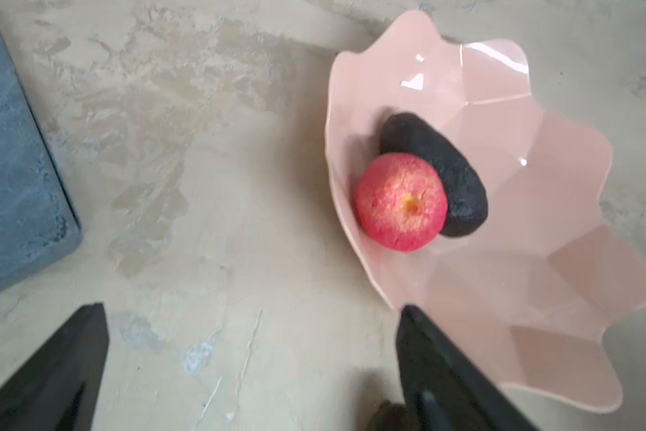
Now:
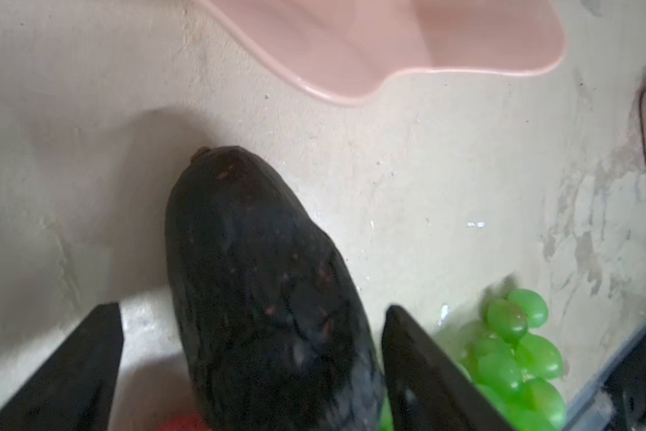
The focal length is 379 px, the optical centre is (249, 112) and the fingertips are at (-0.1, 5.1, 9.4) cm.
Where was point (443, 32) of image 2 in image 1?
[532, 364]
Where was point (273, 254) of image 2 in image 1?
out of view
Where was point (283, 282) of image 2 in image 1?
out of view
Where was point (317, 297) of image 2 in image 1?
out of view
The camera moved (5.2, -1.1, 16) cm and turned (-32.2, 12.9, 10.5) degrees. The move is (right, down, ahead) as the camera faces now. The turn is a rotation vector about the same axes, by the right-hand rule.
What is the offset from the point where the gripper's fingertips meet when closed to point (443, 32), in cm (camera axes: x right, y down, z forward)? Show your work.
Match in image 1: (532, 364)
Lens distortion: small, but non-square pixels can throw off triangulation
Estimated depth ≈ 13.2 cm
Right of the camera ≈ 6.8 cm
Down from the camera ≈ -2.6 cm
Offset = (right, down, depth) - fingertips = (6.8, -2.6, 13.2) - (-0.1, 5.1, 9.4) = (6.9, -7.7, 3.8) cm
Would closing now pinch that exact spot? no
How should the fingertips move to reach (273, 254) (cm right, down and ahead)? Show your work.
Match in image 1: out of view, so can't triangulate
Estimated depth ≈ 10.3 cm
Right of the camera ≈ 0.7 cm
Down from the camera ≈ 3.6 cm
Offset = (right, down, depth) - fingertips = (0.7, 3.6, 10.3) - (-0.1, 5.1, 9.4) = (0.8, -1.5, 0.9) cm
Would closing now pinch that exact spot? maybe
